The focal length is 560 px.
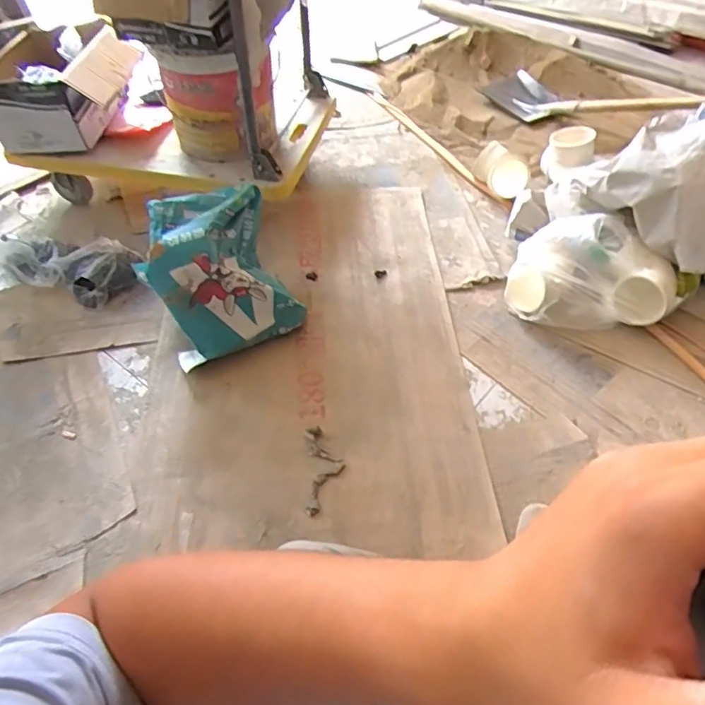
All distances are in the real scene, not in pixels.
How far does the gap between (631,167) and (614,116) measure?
2.503ft

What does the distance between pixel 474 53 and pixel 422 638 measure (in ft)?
8.030

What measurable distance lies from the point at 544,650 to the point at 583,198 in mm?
1389

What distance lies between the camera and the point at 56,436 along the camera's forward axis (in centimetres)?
119.5

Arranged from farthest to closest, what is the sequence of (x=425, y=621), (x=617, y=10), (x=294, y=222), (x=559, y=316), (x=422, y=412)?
(x=617, y=10), (x=294, y=222), (x=559, y=316), (x=422, y=412), (x=425, y=621)

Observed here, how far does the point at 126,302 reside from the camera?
1451 millimetres

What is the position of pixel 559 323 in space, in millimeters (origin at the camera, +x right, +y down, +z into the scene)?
(487, -69, 1328)

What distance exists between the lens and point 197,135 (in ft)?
4.842

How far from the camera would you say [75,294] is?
1.400 m

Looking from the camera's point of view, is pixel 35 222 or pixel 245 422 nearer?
pixel 245 422

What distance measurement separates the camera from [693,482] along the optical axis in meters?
0.146

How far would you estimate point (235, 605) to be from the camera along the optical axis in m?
0.260

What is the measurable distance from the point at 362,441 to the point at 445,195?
915mm

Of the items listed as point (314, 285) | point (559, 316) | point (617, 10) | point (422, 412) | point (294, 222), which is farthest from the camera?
point (617, 10)

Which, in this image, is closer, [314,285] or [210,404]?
[210,404]

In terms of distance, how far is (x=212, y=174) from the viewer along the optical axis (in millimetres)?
1554

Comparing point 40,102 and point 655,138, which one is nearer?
point 655,138

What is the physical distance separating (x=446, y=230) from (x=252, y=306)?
665mm

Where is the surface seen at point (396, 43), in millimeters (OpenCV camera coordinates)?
(189, -1323, 2410)

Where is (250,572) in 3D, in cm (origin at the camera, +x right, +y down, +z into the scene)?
(-5.0, 10.7, 27.3)

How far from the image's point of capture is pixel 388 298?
4.692ft

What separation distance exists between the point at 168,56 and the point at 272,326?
0.667 meters

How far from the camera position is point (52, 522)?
103.8 centimetres
